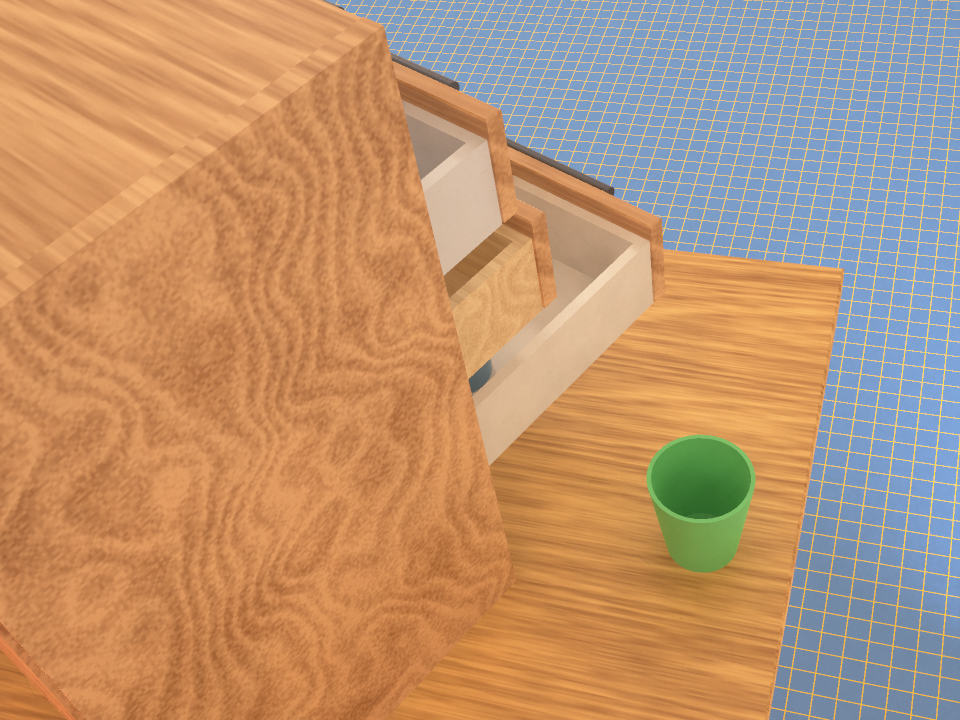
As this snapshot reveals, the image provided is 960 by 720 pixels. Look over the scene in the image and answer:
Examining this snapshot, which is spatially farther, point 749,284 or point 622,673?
point 749,284

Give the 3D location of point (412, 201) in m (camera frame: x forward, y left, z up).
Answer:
(0.609, 0.033, 0.077)

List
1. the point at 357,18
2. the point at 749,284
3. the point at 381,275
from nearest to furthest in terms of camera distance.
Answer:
the point at 357,18, the point at 381,275, the point at 749,284

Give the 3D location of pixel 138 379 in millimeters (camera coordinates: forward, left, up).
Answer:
(525, 144, -8)

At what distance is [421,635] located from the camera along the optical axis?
0.818 metres

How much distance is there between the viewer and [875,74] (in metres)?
2.312

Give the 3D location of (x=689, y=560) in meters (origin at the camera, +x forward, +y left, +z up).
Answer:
(0.859, -0.144, -0.138)

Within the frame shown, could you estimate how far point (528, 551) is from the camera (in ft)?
2.963

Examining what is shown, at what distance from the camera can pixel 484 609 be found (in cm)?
87.1

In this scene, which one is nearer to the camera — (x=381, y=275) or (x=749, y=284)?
(x=381, y=275)

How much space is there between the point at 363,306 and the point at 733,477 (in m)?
0.349

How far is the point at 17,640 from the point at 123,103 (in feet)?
0.774

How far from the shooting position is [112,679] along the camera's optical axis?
601mm

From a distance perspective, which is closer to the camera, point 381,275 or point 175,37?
point 175,37

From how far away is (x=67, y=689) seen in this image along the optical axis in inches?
22.82

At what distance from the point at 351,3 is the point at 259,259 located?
2303 millimetres

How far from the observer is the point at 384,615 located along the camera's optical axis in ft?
2.527

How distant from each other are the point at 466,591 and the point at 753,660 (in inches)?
7.67

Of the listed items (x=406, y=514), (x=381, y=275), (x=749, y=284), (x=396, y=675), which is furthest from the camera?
(x=749, y=284)

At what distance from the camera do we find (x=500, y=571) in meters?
0.863

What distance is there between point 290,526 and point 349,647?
135 millimetres

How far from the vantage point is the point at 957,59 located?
230.6cm

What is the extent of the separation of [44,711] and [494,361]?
0.400 metres
